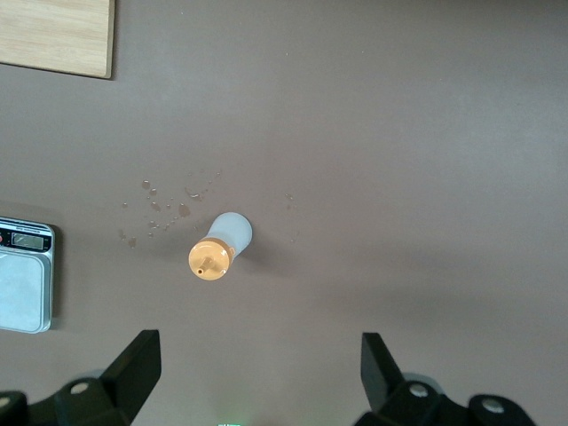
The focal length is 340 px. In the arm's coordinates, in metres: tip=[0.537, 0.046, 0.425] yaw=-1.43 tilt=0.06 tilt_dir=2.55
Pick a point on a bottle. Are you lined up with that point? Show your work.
Bottle: pixel (229, 235)
Going straight down, the gripper lands at: (287, 209)
Offset right in the image ≈ -0.081 m
Offset up in the image ≈ -0.024 m
Image right, in the arm's axes = (cos(yaw), sin(yaw)) = (cos(-1.43), sin(-1.43)) = (0.140, -0.990)
Image up, in the arm's axes = (-sin(yaw), cos(yaw)) = (0.990, 0.140)
Move = offset right * image right + offset up * image up = -0.081 * (0.140, -0.990) + (-0.024) * (0.990, 0.140) = (-0.035, 0.077) m
New position = tip + move = (0.537, 0.046) + (-0.035, 0.077) = (0.502, 0.123) m
Distance to move = sqrt((-0.035)^2 + 0.077^2) = 0.085 m
Lined up (within 0.02 m)? 0.085 >= 0.02, so no
